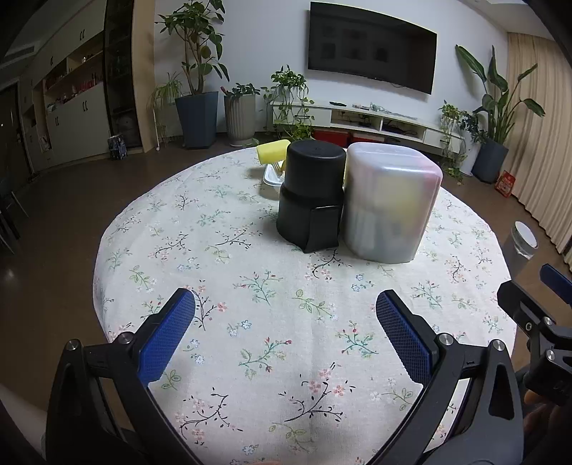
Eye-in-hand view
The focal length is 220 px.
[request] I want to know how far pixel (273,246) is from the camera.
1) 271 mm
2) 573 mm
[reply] 1)
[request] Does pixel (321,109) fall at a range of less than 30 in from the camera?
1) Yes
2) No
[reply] 2)
